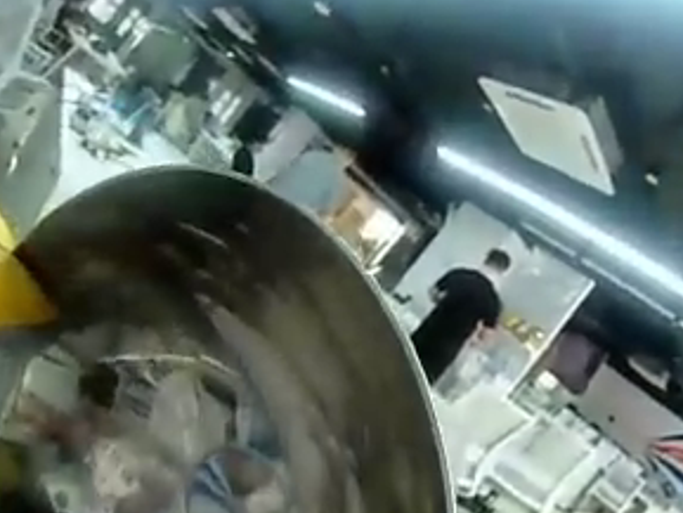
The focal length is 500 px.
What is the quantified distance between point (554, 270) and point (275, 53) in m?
4.311

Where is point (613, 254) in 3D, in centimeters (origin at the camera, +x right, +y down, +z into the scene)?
(237.7, -4.5, 395.4)

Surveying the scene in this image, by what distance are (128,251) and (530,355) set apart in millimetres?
4297

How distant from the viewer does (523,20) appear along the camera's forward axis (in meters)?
2.729

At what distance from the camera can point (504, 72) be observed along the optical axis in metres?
3.207

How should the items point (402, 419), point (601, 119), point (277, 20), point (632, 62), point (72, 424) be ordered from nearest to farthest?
point (402, 419)
point (72, 424)
point (632, 62)
point (601, 119)
point (277, 20)

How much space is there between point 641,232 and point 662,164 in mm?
978

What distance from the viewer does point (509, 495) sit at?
8.505 feet

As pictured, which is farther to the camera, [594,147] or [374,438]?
[594,147]

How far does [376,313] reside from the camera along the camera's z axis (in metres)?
0.119

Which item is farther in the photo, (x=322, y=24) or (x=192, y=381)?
(x=322, y=24)

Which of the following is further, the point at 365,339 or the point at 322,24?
the point at 322,24

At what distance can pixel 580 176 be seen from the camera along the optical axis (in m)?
3.439

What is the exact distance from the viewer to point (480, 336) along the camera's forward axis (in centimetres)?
384.7

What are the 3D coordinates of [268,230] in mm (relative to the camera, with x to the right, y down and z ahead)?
(-20, -7, 135)

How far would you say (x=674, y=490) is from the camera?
4.090 m

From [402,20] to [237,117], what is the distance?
2.628 meters

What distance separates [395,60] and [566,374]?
10.190 ft

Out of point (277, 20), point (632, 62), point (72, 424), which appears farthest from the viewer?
point (277, 20)

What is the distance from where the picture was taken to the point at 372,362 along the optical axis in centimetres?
12.6

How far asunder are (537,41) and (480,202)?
2318 mm

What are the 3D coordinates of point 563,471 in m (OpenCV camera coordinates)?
(1.258, 1.271, 2.527)

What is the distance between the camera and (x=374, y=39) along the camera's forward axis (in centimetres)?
422.8
